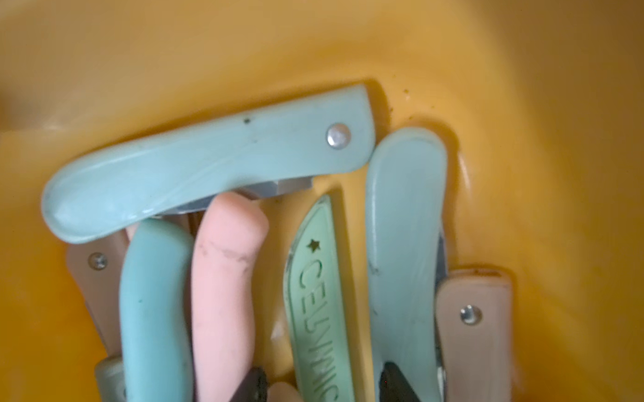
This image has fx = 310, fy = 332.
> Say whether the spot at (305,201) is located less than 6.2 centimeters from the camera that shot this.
no
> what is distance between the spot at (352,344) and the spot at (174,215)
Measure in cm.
6.8 centimeters
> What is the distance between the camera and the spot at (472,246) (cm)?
9.5 centimeters
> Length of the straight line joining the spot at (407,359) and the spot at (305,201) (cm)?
5.5 centimeters
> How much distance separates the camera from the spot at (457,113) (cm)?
8.6 centimeters
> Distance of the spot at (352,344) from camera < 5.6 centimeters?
no
